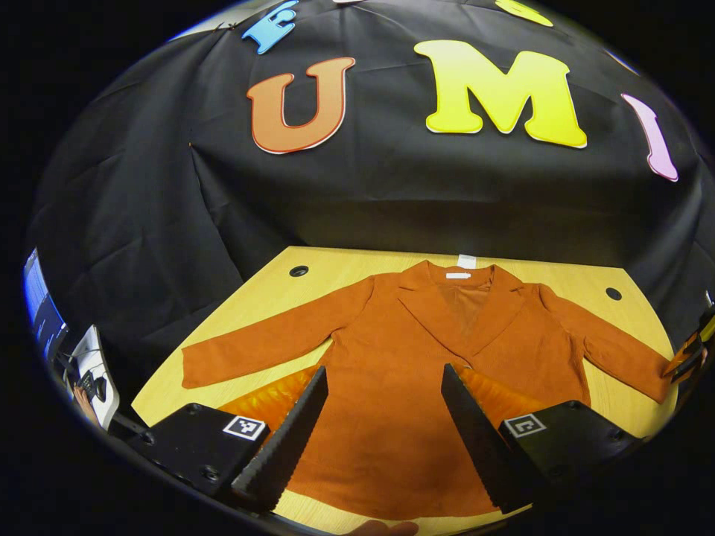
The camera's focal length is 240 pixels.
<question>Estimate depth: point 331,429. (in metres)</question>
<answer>0.236</answer>
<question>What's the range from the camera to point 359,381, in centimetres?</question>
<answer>30.4</answer>
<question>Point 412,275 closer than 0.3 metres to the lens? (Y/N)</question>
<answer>N</answer>
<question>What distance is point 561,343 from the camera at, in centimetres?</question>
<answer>25.9</answer>
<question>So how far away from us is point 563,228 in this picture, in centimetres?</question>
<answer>38.8</answer>
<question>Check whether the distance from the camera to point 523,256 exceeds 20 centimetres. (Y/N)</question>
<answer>Y</answer>
